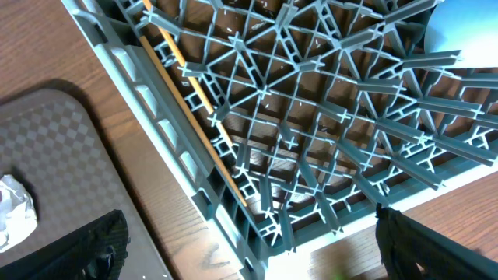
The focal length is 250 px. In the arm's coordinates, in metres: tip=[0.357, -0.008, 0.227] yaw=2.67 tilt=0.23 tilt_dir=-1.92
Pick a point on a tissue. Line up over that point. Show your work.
Tissue: at (18, 214)
Going straight down, the gripper lands at: (253, 130)
Gap right in the picture ≈ -0.313 m
Gap up in the picture ≈ -0.113 m
Picture right, in the arm's axes = (cos(yaw), sin(yaw)) = (cos(2.67), sin(2.67)) = (-0.891, 0.454)
Picture up, in the arm's axes = (-sin(yaw), cos(yaw)) = (-0.454, -0.891)
Move = gap right × picture right + gap up × picture up = -0.313 × (-0.891, 0.454) + (-0.113) × (-0.454, -0.891) = (0.330, -0.041) m
Goal = tip + move = (0.357, -0.008) + (0.330, -0.041) = (0.687, -0.049) m
Distance to move = √(0.330² + (-0.041)²) = 0.333 m
Lined up before moving (within 0.02 m)? 0.333 ≥ 0.02, so no
